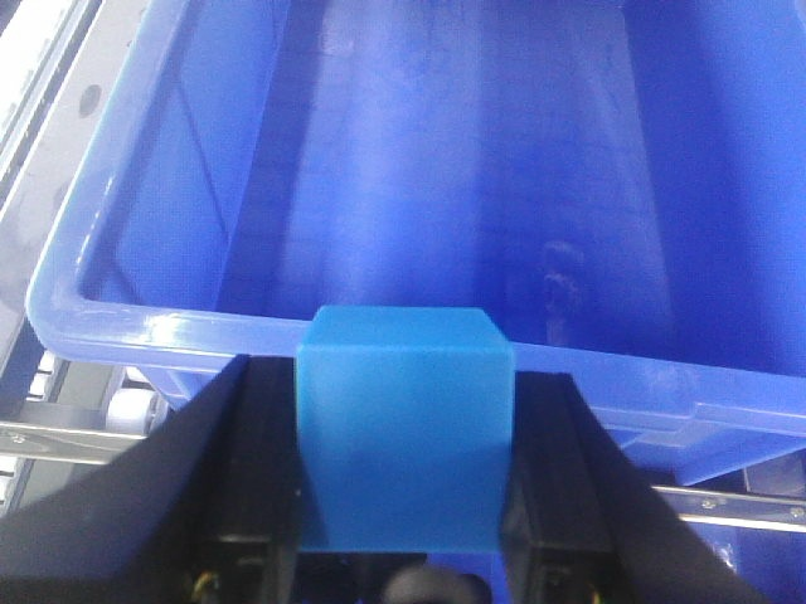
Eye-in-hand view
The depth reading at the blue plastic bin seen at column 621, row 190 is 48.0 cm.
